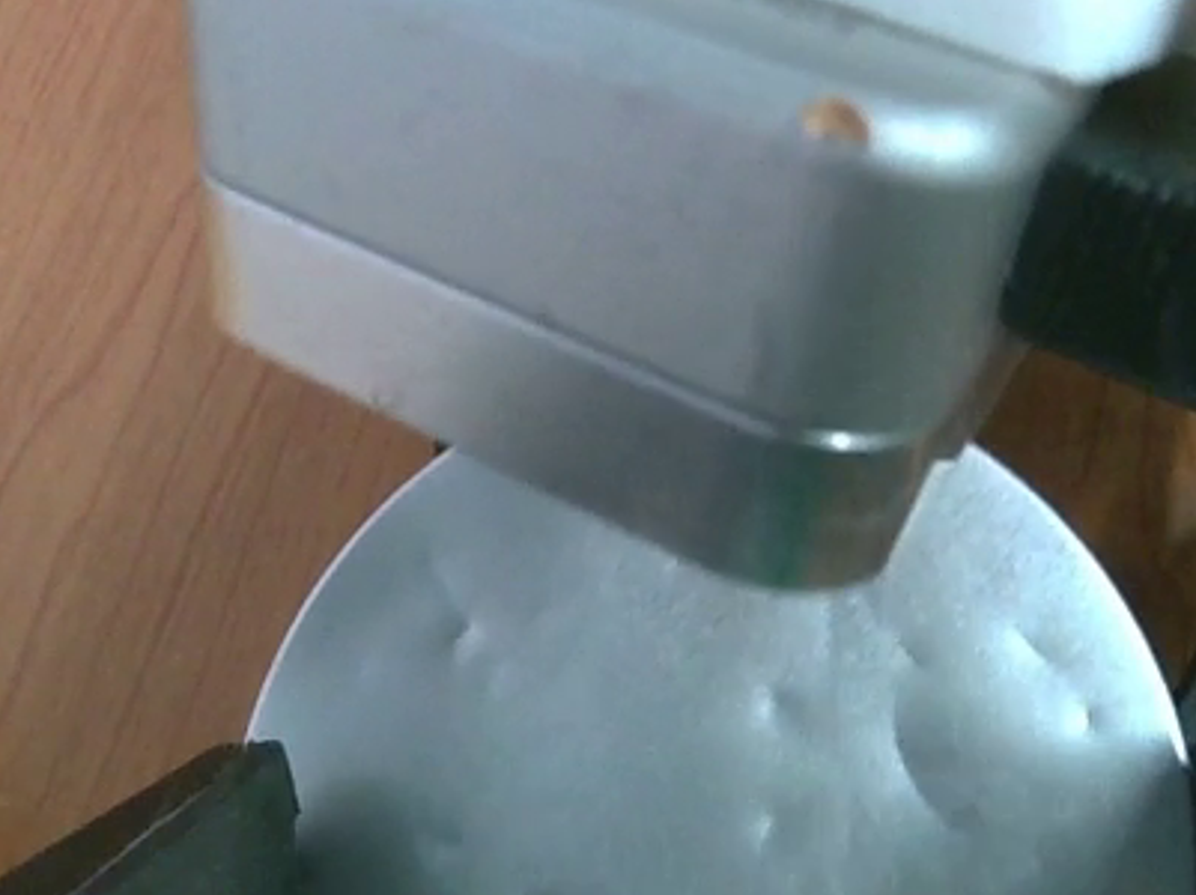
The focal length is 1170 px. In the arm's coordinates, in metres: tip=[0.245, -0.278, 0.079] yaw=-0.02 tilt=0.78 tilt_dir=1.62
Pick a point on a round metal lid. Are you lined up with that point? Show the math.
Round metal lid: pixel (666, 836)
Where the gripper would land if it went straight down: (746, 823)
Error right in the image ~ -0.007 m
Error up in the image ~ -0.001 m
Image right, in the arm's axes = (cos(yaw), sin(yaw)) = (cos(-0.02), sin(-0.02)) = (1.000, -0.020)
Image up, in the arm's axes = (-sin(yaw), cos(yaw)) = (0.020, 1.000)
Move = error right * image right + error up * image up = -0.007 * (1.000, -0.020) + (-0.001) * (0.020, 1.000) = (-0.007, -0.001) m
Goal = tip + move = (0.245, -0.278) + (-0.007, -0.001) = (0.238, -0.279) m
Length of the move = sqrt((-0.007)**2 + (-0.001)**2) = 0.007 m
Lined up (within 0.02 m)? 0.007 < 0.02, so yes
